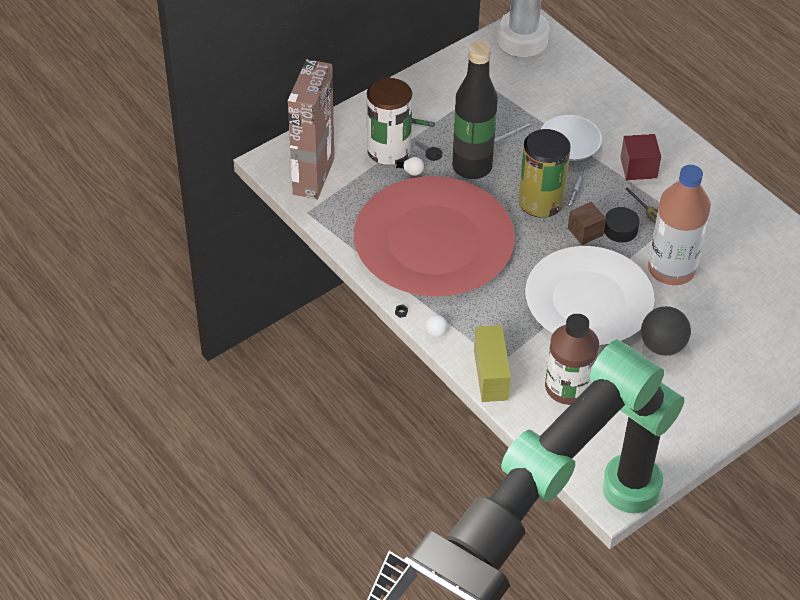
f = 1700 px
Prompt: How broad is the block at (640, 157)?
Response: In reality, the block at (640, 157) is 0.06 m wide.

Prompt: How far does the key at (430, 151) lie from the point of view of this shot?
Response: From the lens, the key at (430, 151) is about 2.53 m away.

Prompt: In the real world, how wide is the bottle at (680, 229)?
Response: Measured across, the bottle at (680, 229) comes to 0.07 m.

